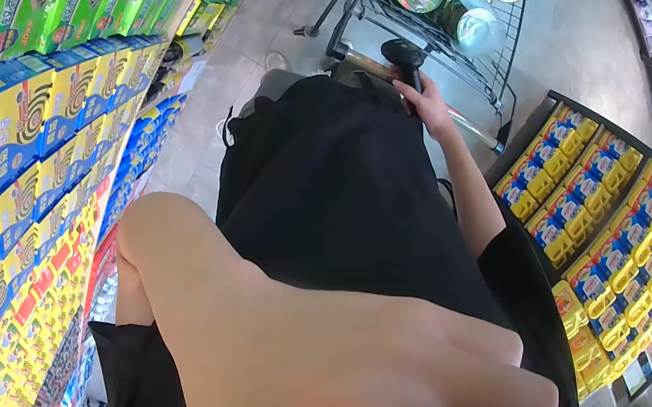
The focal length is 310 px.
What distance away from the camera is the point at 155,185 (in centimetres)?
156.2

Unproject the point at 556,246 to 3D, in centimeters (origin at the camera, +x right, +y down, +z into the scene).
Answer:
(114.5, 21.3, 118.2)

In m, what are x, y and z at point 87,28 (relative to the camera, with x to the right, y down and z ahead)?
(-0.325, -0.253, 0.282)

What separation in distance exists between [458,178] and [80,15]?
0.61 meters

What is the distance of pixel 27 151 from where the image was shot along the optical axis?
246 mm

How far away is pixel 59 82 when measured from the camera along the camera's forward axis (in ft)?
0.80

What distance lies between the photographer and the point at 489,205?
0.42 metres

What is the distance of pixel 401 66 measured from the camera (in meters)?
0.52

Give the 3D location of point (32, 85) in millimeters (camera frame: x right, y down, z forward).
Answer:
(-305, -128, 194)

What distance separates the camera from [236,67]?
1.30 meters

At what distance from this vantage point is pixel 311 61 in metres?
1.34

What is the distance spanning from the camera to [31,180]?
282 millimetres

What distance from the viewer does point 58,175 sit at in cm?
35.8
